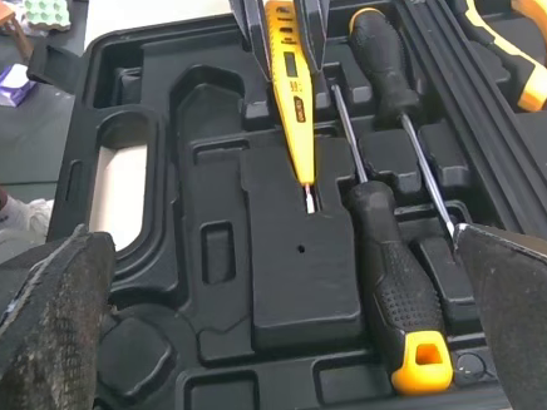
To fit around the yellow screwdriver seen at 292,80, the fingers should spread 17 millimeters.
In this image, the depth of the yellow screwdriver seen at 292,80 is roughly 238 millimeters.
